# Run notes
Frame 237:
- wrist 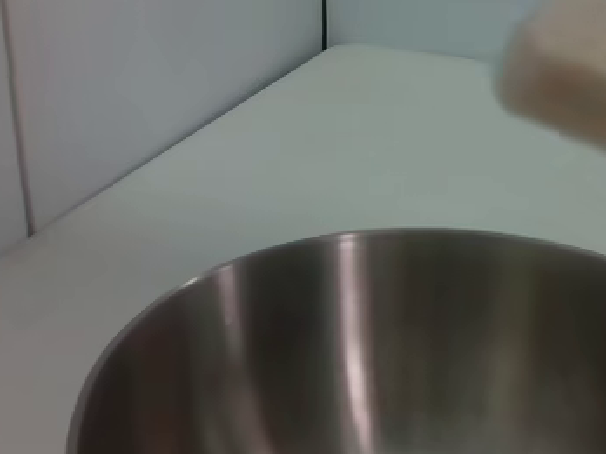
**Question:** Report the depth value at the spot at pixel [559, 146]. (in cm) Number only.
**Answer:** 69.5

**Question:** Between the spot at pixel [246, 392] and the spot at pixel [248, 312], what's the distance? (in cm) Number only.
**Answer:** 2.8

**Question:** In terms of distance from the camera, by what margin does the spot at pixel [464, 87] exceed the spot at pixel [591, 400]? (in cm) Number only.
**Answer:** 41.0

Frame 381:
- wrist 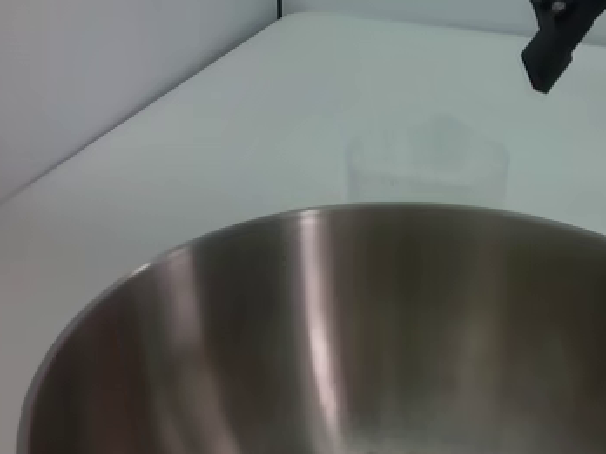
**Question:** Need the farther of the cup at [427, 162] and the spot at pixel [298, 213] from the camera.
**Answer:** cup at [427, 162]

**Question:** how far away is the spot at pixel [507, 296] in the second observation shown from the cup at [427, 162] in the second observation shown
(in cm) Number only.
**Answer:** 24.0

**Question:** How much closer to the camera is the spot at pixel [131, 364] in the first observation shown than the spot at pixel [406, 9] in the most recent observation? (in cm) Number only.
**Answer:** 50.7

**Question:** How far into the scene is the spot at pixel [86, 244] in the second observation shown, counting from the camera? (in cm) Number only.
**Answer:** 54.1

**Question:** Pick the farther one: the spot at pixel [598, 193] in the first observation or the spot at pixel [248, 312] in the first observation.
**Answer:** spot at pixel [598, 193] in the first observation

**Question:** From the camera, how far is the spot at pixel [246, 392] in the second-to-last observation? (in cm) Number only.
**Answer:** 38.4

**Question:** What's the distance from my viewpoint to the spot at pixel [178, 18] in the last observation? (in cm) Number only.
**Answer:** 72.5

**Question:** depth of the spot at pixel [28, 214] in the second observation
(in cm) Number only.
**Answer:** 56.8

